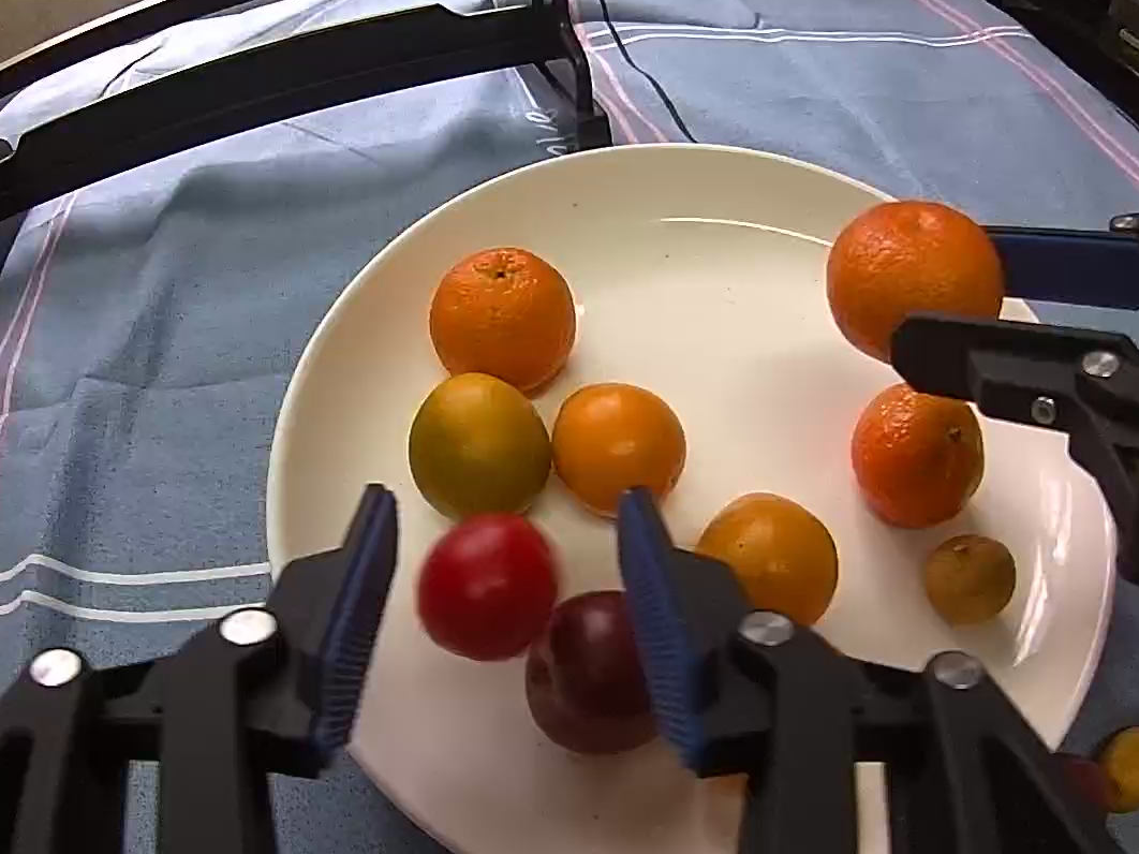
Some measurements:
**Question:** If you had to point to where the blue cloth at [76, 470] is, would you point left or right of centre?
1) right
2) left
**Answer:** 2

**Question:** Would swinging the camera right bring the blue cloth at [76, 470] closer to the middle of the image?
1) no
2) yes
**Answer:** 1

